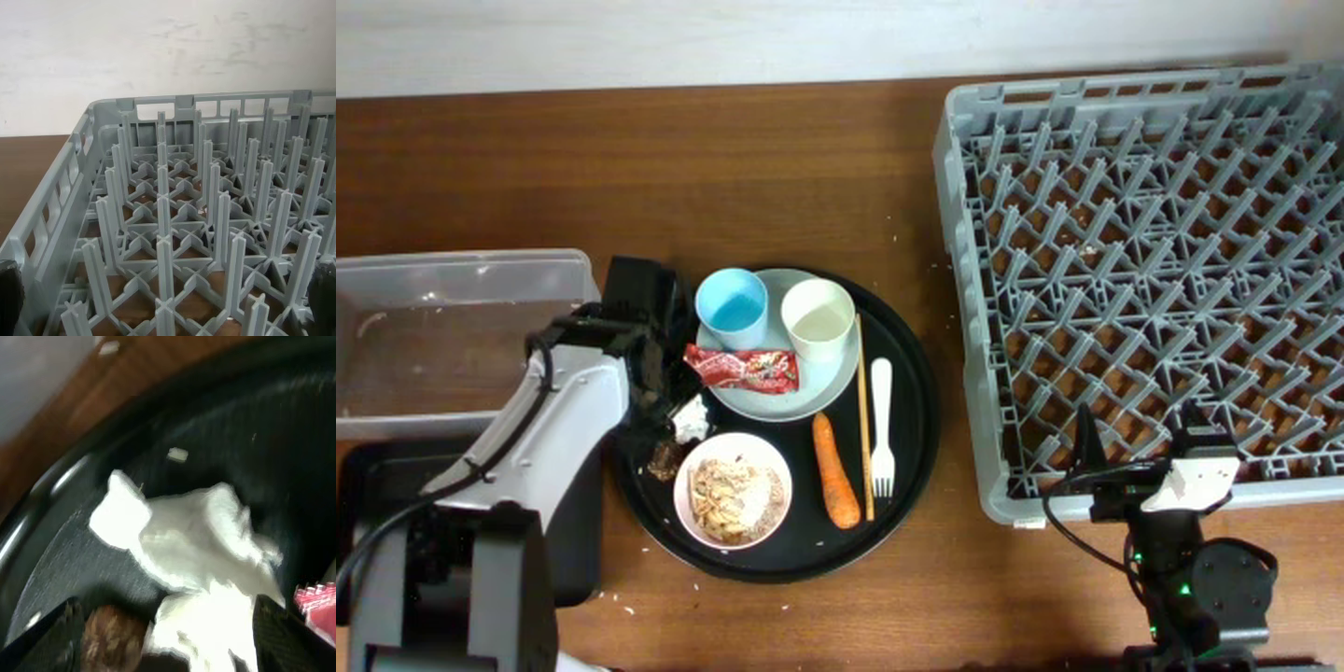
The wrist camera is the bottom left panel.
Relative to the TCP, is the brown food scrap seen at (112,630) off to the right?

no

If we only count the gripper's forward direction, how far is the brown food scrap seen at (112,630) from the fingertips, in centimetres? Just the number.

1.8

